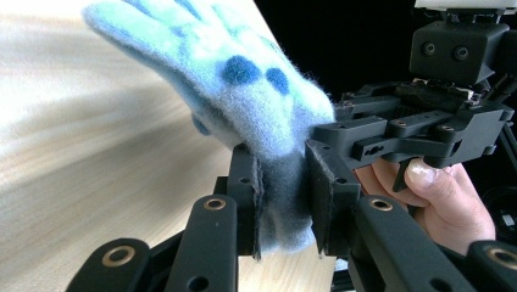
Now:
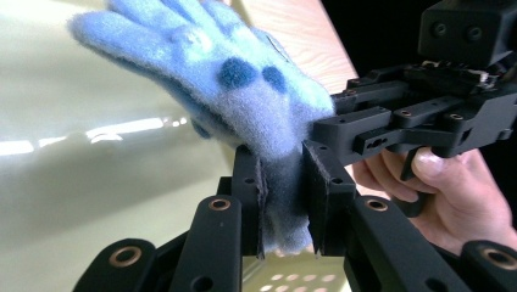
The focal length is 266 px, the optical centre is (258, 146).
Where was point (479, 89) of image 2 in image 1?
moved
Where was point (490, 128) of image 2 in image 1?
moved
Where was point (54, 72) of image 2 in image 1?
out of view
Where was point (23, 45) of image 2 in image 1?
out of view
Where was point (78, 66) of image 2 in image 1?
out of view
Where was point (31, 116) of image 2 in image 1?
out of view
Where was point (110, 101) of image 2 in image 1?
out of view
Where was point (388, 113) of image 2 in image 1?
moved
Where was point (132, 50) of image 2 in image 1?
moved
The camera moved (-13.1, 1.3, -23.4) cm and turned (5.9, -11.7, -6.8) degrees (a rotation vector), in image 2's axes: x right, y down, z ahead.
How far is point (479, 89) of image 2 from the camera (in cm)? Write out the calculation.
Match in image 1: it moved, so can't triangulate
Depth by eye ≈ 14.8 cm
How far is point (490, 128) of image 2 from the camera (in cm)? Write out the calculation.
Match in image 1: it moved, so can't triangulate
Depth by eye ≈ 14.5 cm
